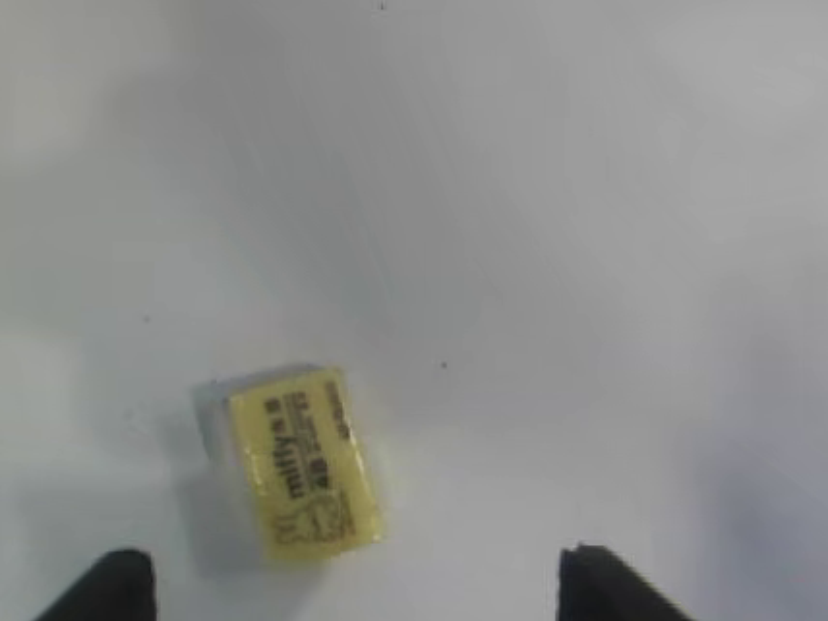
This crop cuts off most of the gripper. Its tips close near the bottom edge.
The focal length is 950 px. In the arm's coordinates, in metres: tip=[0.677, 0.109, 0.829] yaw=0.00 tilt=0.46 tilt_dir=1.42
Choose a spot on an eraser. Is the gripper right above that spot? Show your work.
Eraser: at (295, 469)
Spot straight below the gripper: (332, 562)
Error right in the picture ≈ -0.007 m
Error up in the picture ≈ 0.018 m
Picture right, in the arm's axes = (cos(yaw), sin(yaw)) = (cos(0.00), sin(0.00)) = (1.000, 0.000)
Picture up, in the arm's axes = (-sin(yaw), cos(yaw)) = (0.000, 1.000)
Move = error right · picture right + error up · picture up = -0.007 · (1.000, 0.000) + 0.018 · (0.000, 1.000) = (-0.007, 0.018) m
New position = tip + move = (0.677, 0.109) + (-0.007, 0.018) = (0.670, 0.127) m
Distance to move = √((-0.007)² + 0.018²) = 0.019 m
Lined up (within 0.02 m)? 0.019 < 0.02, so yes
